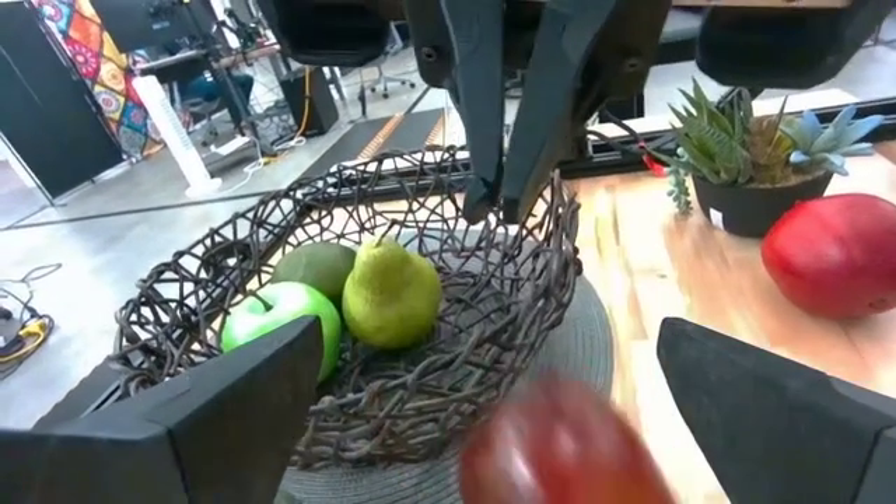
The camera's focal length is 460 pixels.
Operator: fingertips—the red apple @ (829, 244) distance?
a) 16cm
b) 5cm
c) 9cm
d) 27cm
Robot: d
Operator: State the distance between the gripper fingertips and the pear @ (394, 286).
a) 11cm
b) 47cm
c) 22cm
Robot: c
Operator: How far from the tips of my gripper is the green apple @ (284, 301)?
a) 51cm
b) 105cm
c) 25cm
d) 215cm
Robot: c
